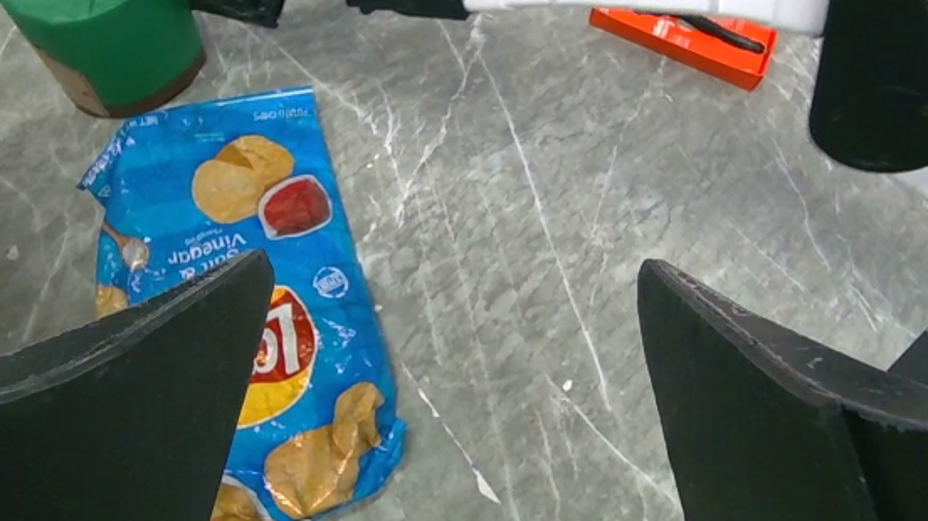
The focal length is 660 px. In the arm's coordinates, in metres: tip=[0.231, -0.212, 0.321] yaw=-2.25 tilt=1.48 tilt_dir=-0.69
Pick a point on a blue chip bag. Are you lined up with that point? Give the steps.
Blue chip bag: pixel (204, 182)
Going straight down, the gripper lands at: (403, 504)
Offset right in the image ≈ -0.162 m
Offset up in the image ≈ 0.205 m
Image right, in the arm's axes = (cos(yaw), sin(yaw)) = (cos(-2.25), sin(-2.25)) = (-0.628, -0.778)
Image up, in the arm's axes = (-sin(yaw), cos(yaw)) = (0.778, -0.628)
Move = offset right * image right + offset up * image up = -0.162 * (-0.628, -0.778) + 0.205 * (0.778, -0.628) = (0.261, -0.003) m
New position = tip + move = (0.231, -0.212) + (0.261, -0.003) = (0.492, -0.215) m
Distance to move = sqrt(0.261^2 + (-0.003)^2) = 0.261 m
Lined up (within 0.02 m)? 0.261 >= 0.02, so no
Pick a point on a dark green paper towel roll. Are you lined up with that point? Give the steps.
Dark green paper towel roll: pixel (118, 42)
Going straight down, the gripper lands at: (403, 504)
Offset right in the image ≈ -0.228 m
Offset up in the image ≈ 0.279 m
Image right, in the arm's axes = (cos(yaw), sin(yaw)) = (cos(-2.25), sin(-2.25)) = (-0.628, -0.778)
Image up, in the arm's axes = (-sin(yaw), cos(yaw)) = (0.778, -0.628)
Move = offset right * image right + offset up * image up = -0.228 * (-0.628, -0.778) + 0.279 * (0.778, -0.628) = (0.360, 0.002) m
New position = tip + move = (0.231, -0.212) + (0.360, 0.002) = (0.591, -0.210) m
Distance to move = sqrt(0.360^2 + 0.002^2) = 0.360 m
Lined up (within 0.02 m)? 0.360 >= 0.02, so no
